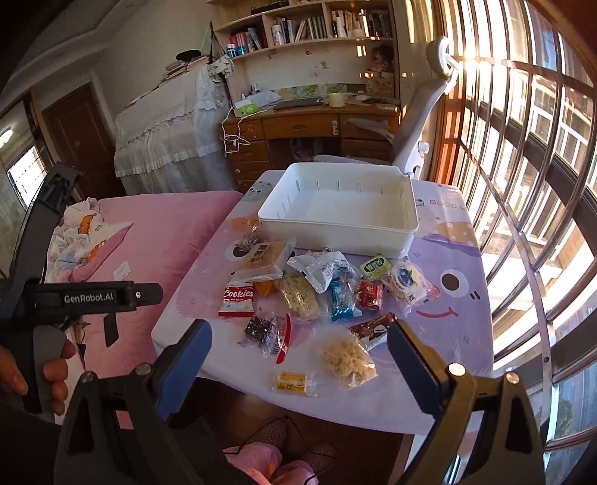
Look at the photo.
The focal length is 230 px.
Q1. how much deeper in the frame is pixel (425, 175) than pixel (325, 204)
Reply in plain English.
A1. Estimated 16.4 inches.

Q2. Between pixel (462, 263) and pixel (431, 205), what's closest to the camera? Reply in plain English.
A2. Pixel (462, 263) is closer to the camera.

Q3. I'm wondering how far pixel (271, 313) is from pixel (312, 191). Reply in plain English.
A3. Approximately 14.8 inches.

Q4. Which one is more in the foreground, pixel (271, 313) or pixel (312, 191)? Reply in plain English.
A4. Pixel (271, 313) is nearer the lens.

